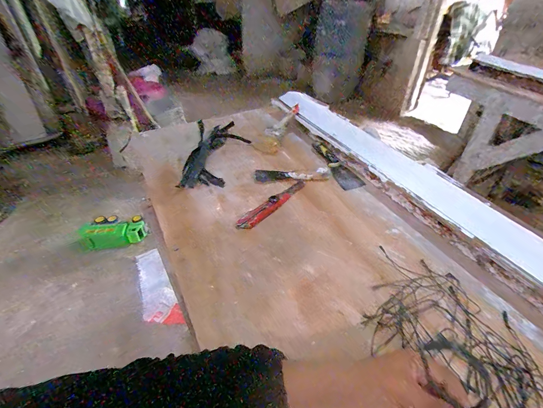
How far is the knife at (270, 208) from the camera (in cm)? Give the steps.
Edges: (238, 228), (303, 181)
True size parallel to the image plane ≈ 16.9 cm
Size in pixels = √((303 - 238)² + (228 - 181)²) = 80 px
Focal length ≈ 290 px
Distance = focal length × true size / size in pixels = 290 × 16.9 / 80 = 61.3 cm
